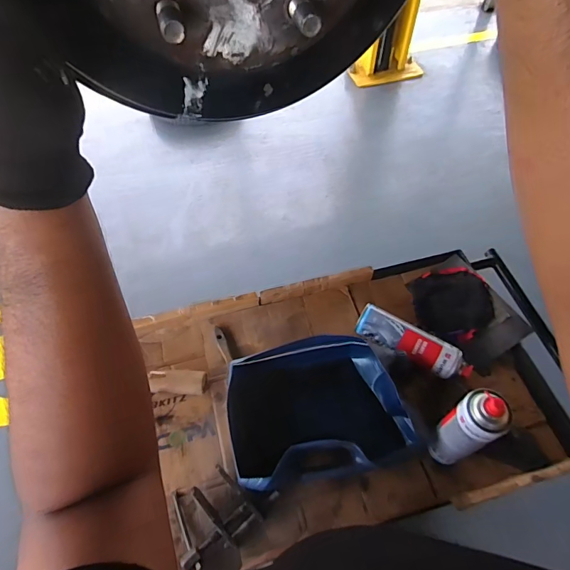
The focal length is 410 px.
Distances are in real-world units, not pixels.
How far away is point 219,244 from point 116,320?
6.498 ft

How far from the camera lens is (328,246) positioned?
2.109 meters

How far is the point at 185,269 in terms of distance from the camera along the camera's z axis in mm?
2066

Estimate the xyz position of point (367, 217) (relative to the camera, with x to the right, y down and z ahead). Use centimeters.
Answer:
(42.0, -34.4, 212.0)

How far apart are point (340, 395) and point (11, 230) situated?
75.0 centimetres

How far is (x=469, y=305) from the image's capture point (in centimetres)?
87.9

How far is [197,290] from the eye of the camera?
80.66 inches

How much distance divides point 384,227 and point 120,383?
72.82 inches

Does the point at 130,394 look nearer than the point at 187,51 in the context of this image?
No

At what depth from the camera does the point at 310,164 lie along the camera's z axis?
2.429m

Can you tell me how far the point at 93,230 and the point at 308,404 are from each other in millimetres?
692

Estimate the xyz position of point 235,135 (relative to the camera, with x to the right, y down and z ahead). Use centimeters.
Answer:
(-31.3, -94.8, 262.2)

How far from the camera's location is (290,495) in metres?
0.707

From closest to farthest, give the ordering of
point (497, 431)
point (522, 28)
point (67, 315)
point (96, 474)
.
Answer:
1. point (522, 28)
2. point (67, 315)
3. point (96, 474)
4. point (497, 431)

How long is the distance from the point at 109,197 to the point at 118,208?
3.39 inches

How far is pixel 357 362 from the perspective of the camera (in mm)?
814

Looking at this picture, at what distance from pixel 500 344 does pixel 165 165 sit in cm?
226.2

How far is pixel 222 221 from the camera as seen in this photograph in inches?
89.88

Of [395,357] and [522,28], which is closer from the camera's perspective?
[522,28]

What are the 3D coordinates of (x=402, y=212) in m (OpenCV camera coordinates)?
(0.566, -0.351, 1.992)

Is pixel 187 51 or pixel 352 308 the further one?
pixel 352 308

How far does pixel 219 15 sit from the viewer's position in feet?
0.692

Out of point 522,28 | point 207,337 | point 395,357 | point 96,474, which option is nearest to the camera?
point 522,28
